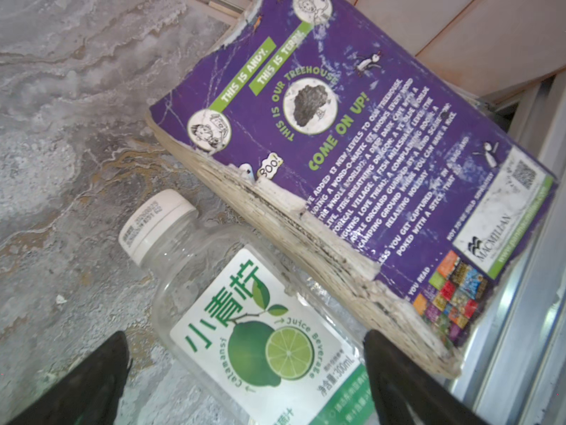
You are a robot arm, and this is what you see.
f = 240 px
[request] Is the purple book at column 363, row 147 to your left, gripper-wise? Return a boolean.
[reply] false
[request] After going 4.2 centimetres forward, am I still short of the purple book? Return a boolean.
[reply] true
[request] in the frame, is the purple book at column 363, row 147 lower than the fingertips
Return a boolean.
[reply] false
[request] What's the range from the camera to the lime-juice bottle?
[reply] 10.9 centimetres
